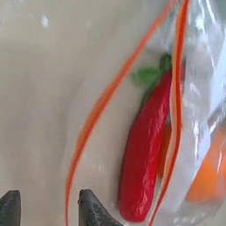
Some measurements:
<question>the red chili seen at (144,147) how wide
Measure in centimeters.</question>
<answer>2.9 centimeters.</answer>
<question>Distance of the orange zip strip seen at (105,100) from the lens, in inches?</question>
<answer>10.6 inches.</answer>
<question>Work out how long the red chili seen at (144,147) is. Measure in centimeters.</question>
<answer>11.6 centimeters.</answer>
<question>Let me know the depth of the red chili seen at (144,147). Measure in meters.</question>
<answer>0.277 meters.</answer>
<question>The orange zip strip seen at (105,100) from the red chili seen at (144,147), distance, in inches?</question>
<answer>2.0 inches.</answer>
